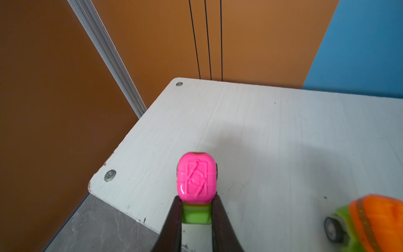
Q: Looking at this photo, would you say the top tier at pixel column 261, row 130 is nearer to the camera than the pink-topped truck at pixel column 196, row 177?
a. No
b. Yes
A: a. No
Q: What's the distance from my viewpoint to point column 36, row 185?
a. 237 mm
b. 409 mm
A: b. 409 mm
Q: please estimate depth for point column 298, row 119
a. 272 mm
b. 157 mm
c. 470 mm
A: b. 157 mm
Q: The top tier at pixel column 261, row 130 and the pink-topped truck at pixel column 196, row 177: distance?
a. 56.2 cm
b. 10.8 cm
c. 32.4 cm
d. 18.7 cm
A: b. 10.8 cm
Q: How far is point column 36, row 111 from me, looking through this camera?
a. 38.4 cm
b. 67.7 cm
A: a. 38.4 cm
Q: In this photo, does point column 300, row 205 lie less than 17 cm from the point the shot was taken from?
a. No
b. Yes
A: b. Yes
